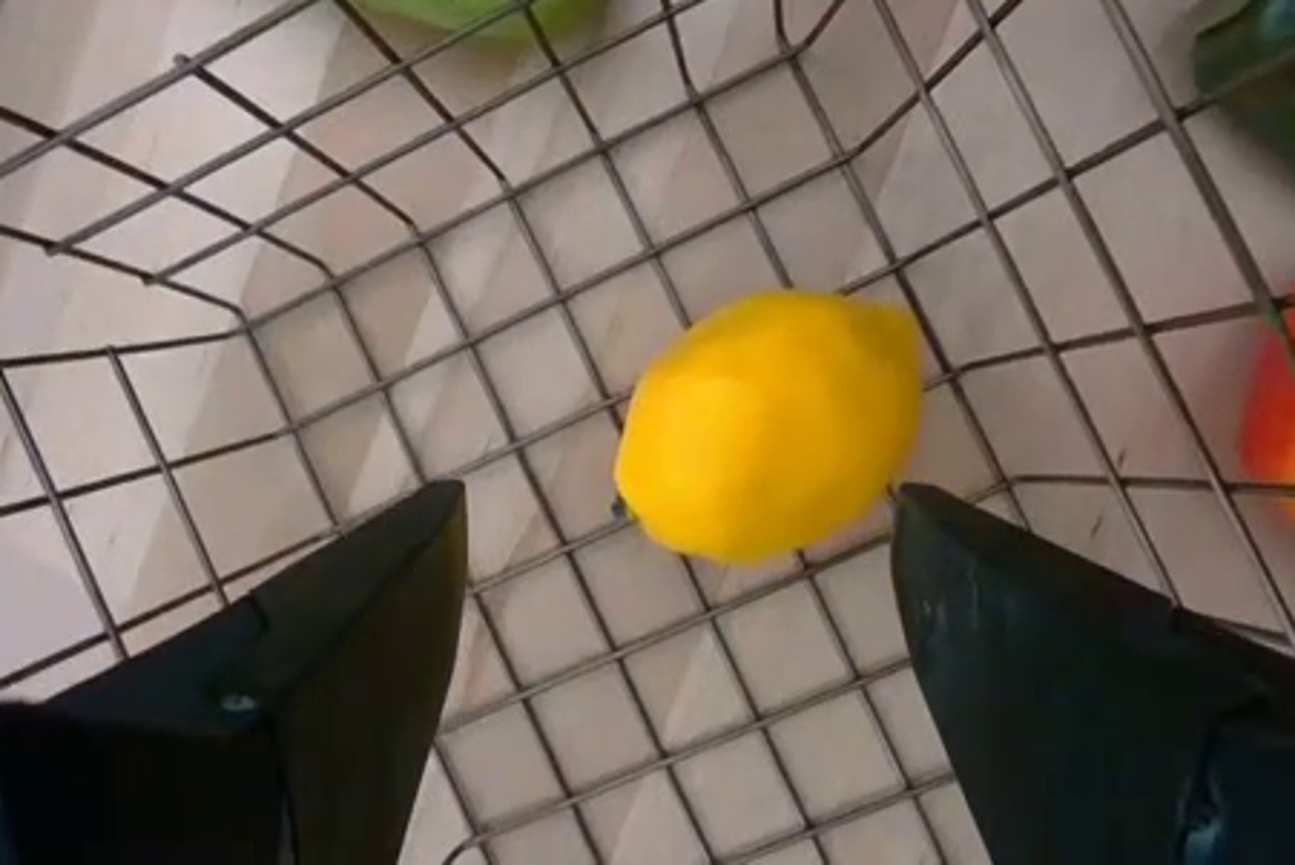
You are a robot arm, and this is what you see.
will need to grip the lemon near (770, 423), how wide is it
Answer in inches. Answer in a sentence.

The breadth of the lemon near (770, 423) is about 2.4 inches.

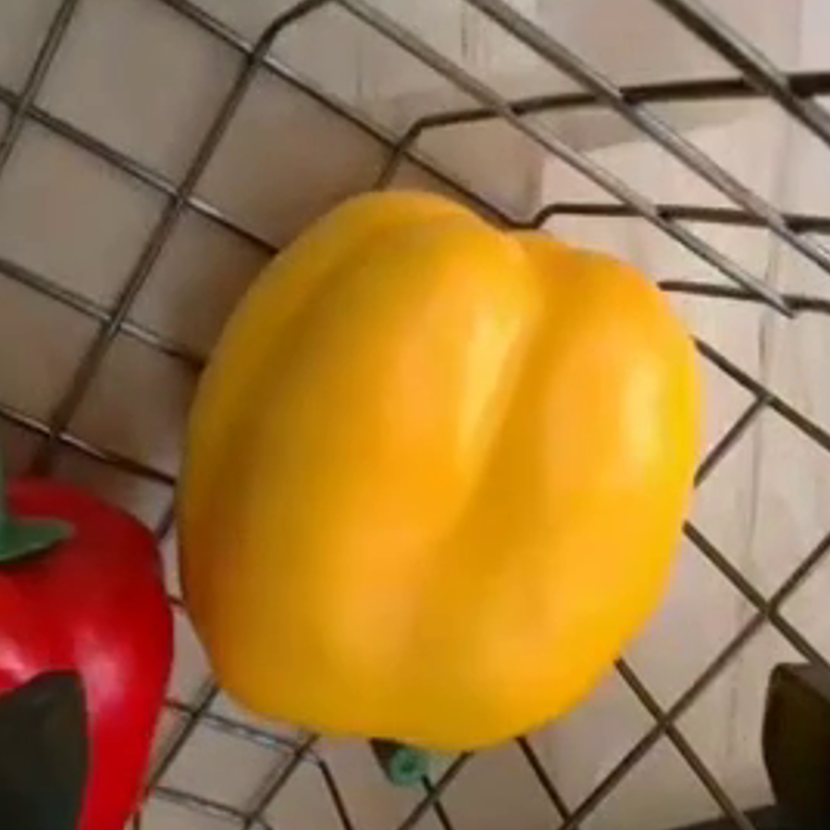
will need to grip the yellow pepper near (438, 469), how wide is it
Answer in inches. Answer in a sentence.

The breadth of the yellow pepper near (438, 469) is about 2.9 inches.

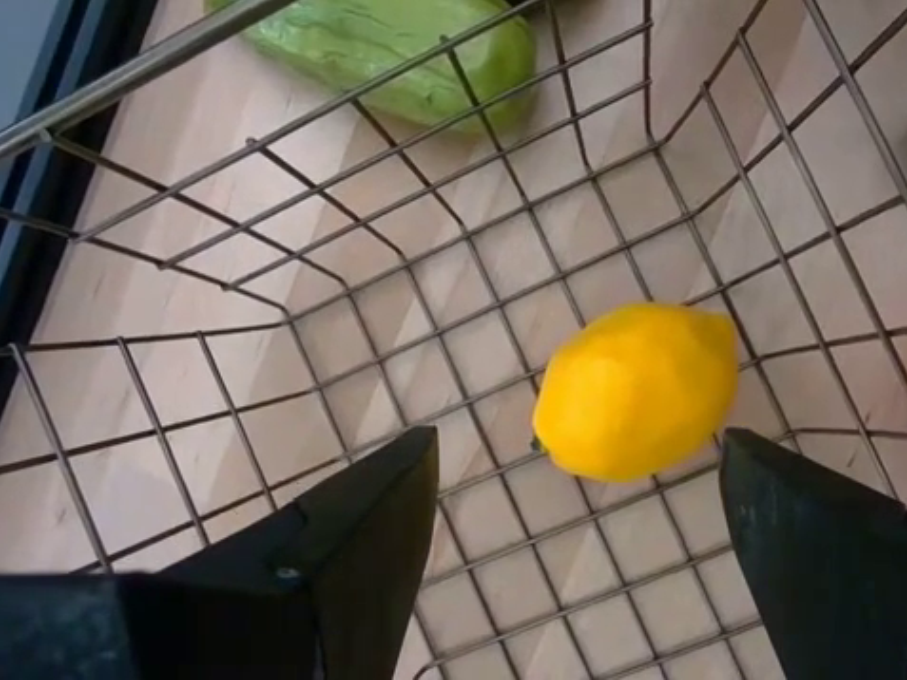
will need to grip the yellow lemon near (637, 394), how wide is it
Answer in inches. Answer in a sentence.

The breadth of the yellow lemon near (637, 394) is about 2.4 inches.

